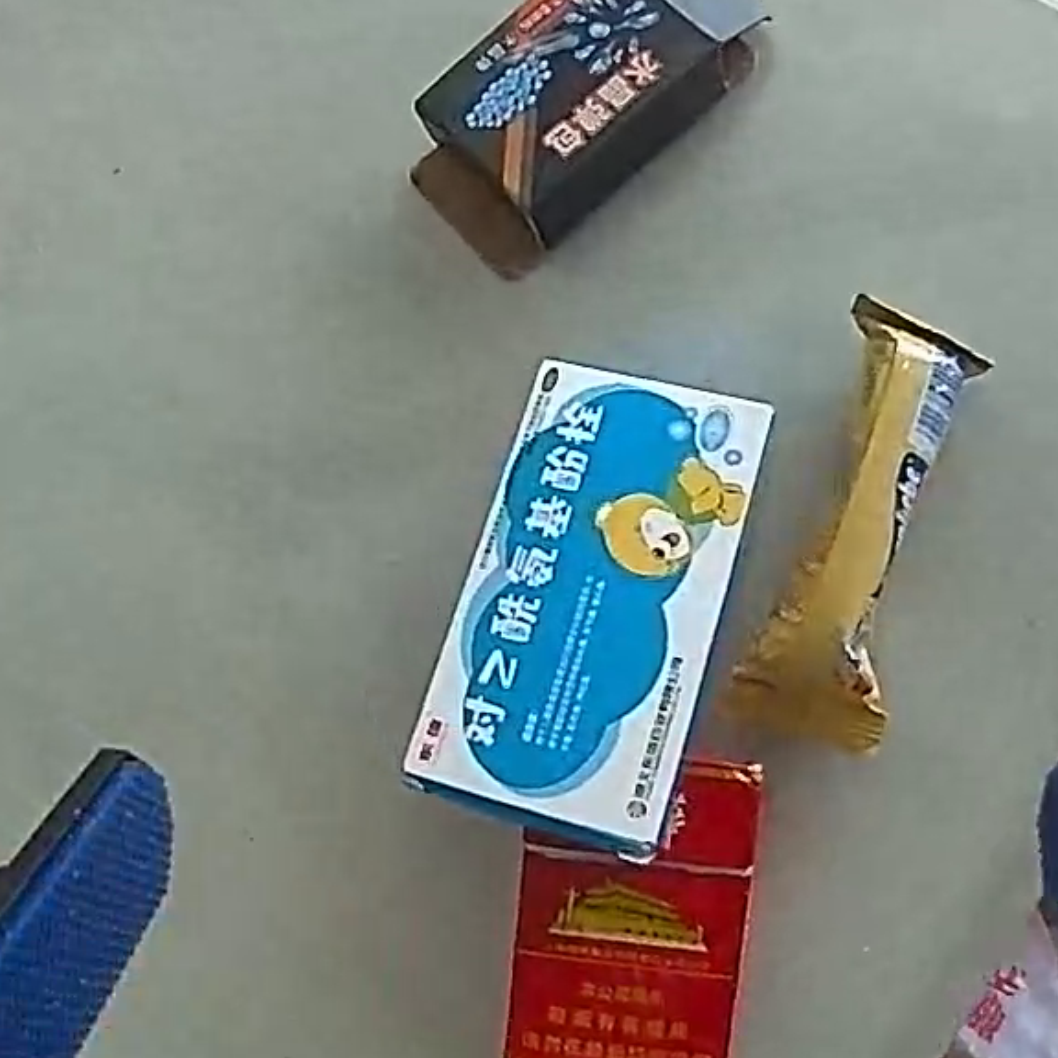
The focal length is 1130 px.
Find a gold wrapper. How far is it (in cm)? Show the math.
Location: (853, 531)
Opposite edges: (796, 738), (932, 327)
Size in pixels = √((932 − 796)² + (738 − 327)²) = 433 px
Actual size ≈ 10.7 cm
Depth = focal length × actual size / size in pixels = 1130 × 10.7 / 433 = 27.9 cm
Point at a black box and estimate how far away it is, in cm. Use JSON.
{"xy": [590, 89], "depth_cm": 29.3}
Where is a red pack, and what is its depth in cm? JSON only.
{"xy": [630, 950], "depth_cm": 25.3}
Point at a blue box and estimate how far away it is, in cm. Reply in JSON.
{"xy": [596, 601], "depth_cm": 25.8}
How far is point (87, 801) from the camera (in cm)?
9.7
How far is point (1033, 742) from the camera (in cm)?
27.3
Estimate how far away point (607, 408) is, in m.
0.277
